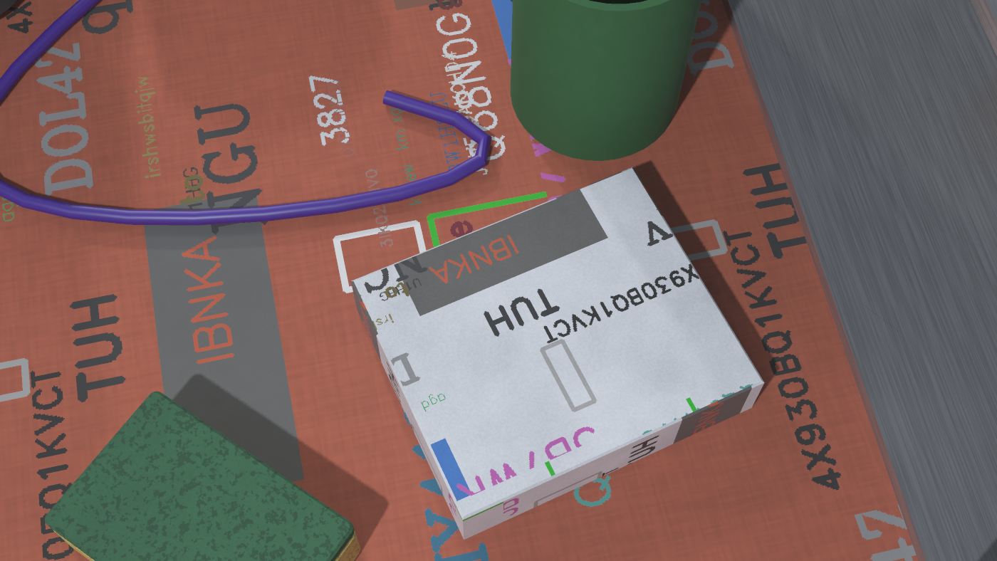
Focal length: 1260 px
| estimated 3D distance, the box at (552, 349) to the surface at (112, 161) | 198mm |
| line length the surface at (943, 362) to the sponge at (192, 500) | 270mm |
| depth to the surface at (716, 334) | 443mm |
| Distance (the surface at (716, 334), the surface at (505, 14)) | 179mm |
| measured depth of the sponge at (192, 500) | 411mm |
